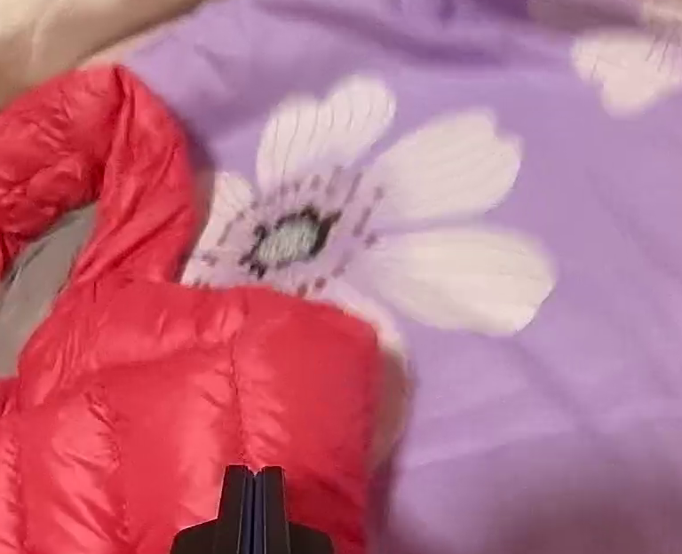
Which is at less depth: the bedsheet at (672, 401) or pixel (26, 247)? bedsheet at (672, 401)
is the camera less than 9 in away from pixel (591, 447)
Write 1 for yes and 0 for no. 1
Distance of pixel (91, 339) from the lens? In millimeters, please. 236
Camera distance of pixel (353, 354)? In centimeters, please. 17.4
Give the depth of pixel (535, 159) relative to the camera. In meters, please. 0.252
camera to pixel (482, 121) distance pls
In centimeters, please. 28.4
